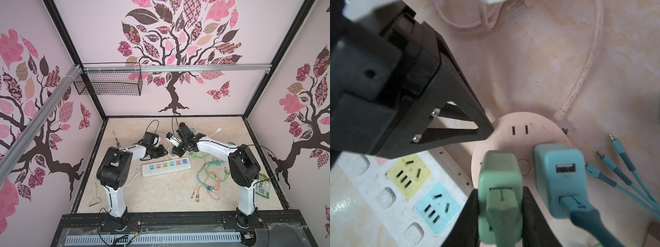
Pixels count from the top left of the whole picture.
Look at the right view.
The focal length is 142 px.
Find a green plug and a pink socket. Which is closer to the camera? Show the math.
Green plug: at (501, 175), depth ≈ 8.0 cm
Pink socket: at (522, 129), depth ≈ 13.9 cm
Compare the depths: 8.0 < 13.9
Answer: green plug
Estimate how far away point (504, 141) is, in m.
0.14
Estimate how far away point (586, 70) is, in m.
0.17
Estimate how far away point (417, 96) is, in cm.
7.2
